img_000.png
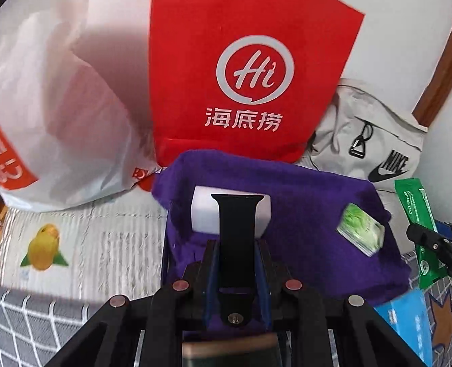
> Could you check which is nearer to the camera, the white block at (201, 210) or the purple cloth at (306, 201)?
The white block.
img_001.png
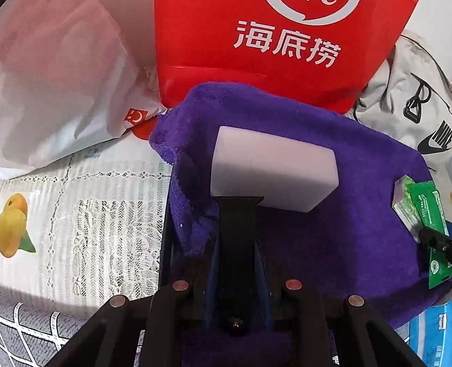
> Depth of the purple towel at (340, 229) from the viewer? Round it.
About 16 cm.
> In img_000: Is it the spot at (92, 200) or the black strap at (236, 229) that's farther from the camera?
The farther one is the spot at (92, 200).
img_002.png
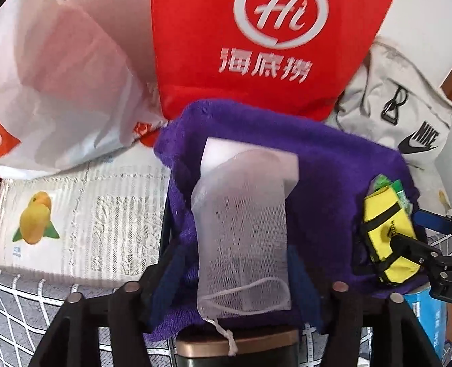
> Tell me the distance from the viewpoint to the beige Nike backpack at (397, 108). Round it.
Roughly 21 cm from the viewpoint.
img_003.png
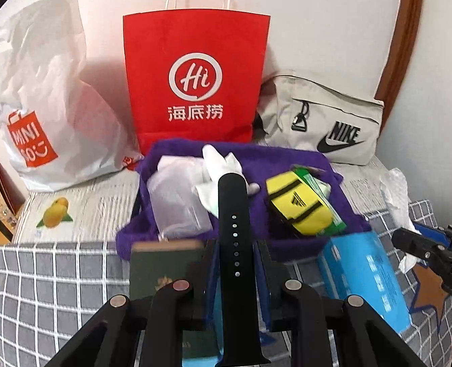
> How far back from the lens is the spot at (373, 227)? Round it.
The spot at (373, 227) sits about 30 cm away.
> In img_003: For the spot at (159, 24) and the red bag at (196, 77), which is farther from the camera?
My answer is the red bag at (196, 77).
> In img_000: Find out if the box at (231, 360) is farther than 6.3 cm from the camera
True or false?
True.
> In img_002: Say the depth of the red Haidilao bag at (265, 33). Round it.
Roughly 15 cm from the viewpoint.
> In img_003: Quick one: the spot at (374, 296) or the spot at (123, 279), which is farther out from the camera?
The spot at (123, 279) is further.
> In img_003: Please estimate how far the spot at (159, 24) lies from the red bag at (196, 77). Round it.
About 11 cm apart.
